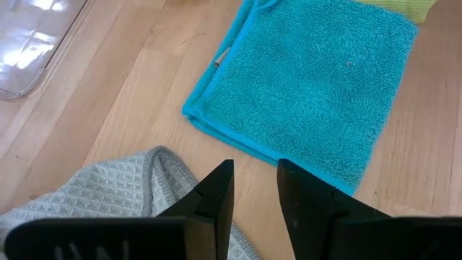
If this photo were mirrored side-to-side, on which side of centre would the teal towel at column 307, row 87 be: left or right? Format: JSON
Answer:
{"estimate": "left"}
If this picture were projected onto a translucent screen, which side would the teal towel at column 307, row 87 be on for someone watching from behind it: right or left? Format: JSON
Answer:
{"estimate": "left"}
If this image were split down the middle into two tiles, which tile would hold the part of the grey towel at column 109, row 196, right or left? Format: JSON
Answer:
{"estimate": "left"}
